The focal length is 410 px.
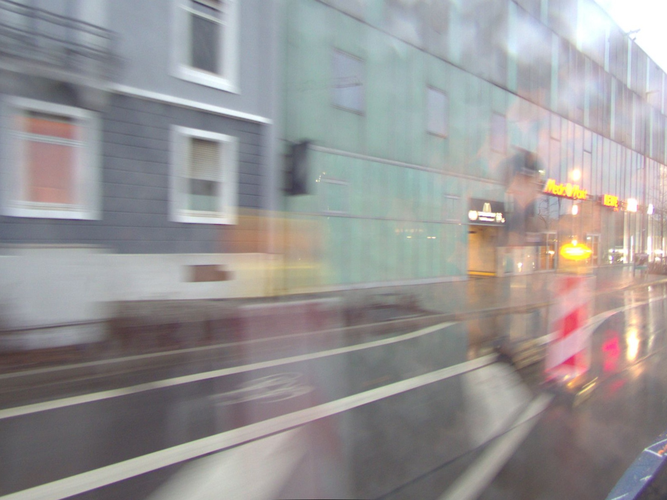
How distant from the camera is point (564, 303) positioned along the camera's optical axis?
15.4 feet

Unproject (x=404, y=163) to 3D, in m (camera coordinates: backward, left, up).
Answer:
(-15.91, -2.71, 3.21)

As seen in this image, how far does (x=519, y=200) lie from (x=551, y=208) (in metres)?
4.70

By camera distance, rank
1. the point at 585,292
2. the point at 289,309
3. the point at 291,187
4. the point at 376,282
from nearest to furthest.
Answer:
the point at 585,292
the point at 289,309
the point at 291,187
the point at 376,282

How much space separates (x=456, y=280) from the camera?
18.2 m

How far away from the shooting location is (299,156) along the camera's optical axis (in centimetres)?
1186

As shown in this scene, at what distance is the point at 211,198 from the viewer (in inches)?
440

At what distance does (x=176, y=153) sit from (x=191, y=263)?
2.67m

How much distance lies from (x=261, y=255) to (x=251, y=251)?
12.9 inches

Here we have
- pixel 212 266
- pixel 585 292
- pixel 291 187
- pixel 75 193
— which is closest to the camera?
pixel 585 292

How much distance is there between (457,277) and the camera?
18243mm

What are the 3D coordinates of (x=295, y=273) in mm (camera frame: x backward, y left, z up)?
(-12866, 1187, -712)

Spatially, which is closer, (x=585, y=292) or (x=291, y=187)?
(x=585, y=292)

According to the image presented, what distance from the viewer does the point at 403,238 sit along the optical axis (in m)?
16.0

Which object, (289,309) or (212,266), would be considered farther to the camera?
(212,266)

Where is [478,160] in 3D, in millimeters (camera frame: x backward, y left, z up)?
(-19180, -6696, 3989)

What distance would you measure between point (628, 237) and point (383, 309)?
3181 cm

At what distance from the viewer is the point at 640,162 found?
34536mm

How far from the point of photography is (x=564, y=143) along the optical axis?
81.9 feet

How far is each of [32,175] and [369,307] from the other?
7.69 m

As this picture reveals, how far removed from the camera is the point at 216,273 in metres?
11.0

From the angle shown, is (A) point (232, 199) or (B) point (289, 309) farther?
(A) point (232, 199)

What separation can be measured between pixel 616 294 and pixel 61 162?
1042 cm
